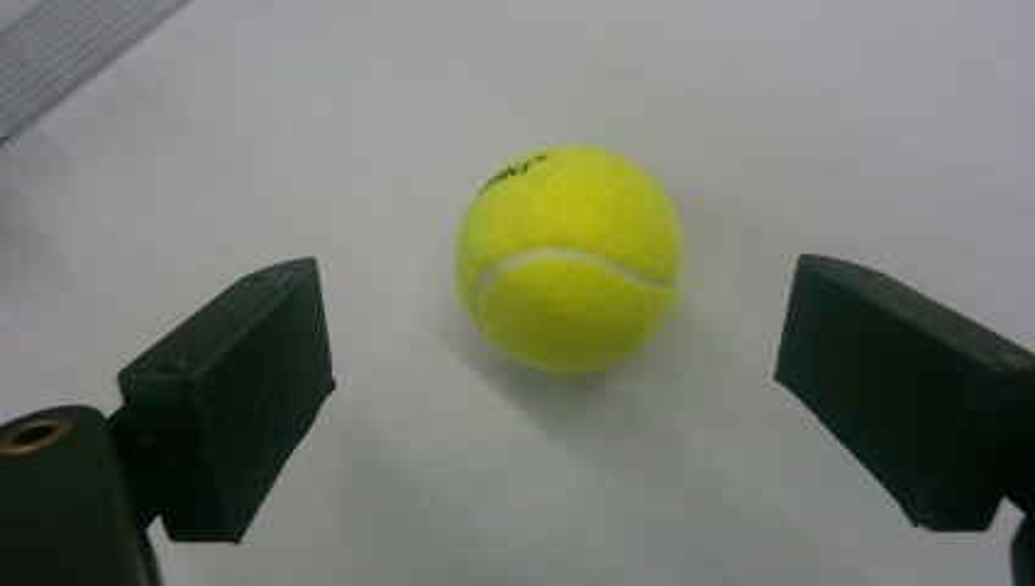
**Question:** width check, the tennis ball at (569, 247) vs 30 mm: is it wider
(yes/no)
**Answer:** yes

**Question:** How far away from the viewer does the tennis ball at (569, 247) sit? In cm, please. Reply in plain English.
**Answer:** Along the camera's viewing axis, the tennis ball at (569, 247) is 12.9 cm out.

